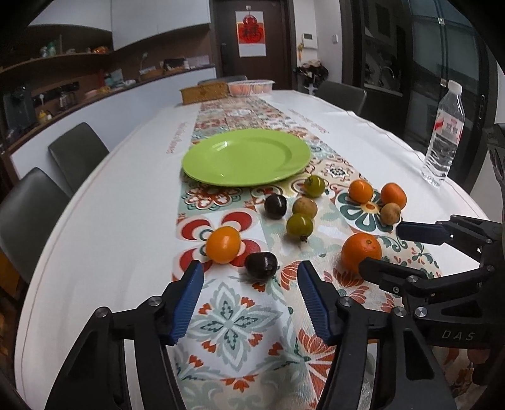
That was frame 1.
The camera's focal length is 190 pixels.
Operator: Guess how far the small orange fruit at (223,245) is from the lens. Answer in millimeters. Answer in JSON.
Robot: {"value_mm": 170}
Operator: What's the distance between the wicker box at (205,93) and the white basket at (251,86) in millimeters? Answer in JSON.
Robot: {"value_mm": 248}
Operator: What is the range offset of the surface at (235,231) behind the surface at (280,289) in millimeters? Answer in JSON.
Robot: {"value_mm": 27}
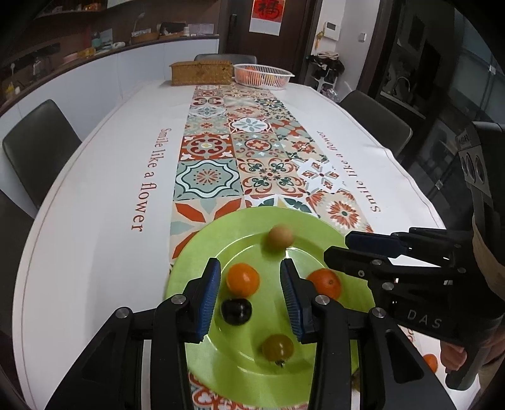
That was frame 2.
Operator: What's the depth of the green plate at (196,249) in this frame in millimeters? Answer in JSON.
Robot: {"value_mm": 190}
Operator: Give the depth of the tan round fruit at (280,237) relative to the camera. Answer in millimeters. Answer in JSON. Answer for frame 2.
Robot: {"value_mm": 206}
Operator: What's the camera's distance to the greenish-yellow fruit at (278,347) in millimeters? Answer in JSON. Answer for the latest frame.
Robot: {"value_mm": 131}
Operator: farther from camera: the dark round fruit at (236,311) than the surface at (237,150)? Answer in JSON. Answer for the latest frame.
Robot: {"value": false}
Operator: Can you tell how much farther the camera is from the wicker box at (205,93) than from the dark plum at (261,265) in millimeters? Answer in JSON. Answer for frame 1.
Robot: {"value_mm": 720}
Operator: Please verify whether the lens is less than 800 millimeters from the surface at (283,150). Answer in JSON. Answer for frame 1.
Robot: {"value": true}
